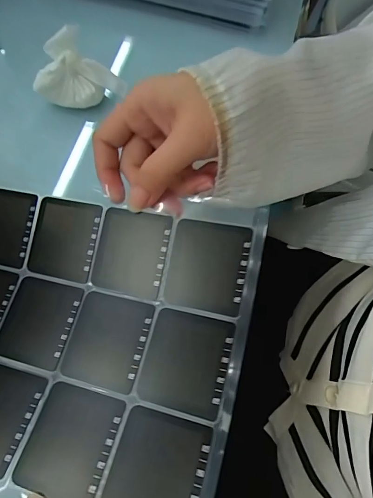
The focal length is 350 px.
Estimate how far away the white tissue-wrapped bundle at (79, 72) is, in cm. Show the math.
Edges: (63, 26), (122, 97)
Actual span ≈ 8.3 cm
Span in the image = sqrt((122 - 63)^2 + (97 - 26)^2) = 92 px
Depth = focal length * actual span / span in the image = 350 * 8.3 / 92 = 31.6 cm
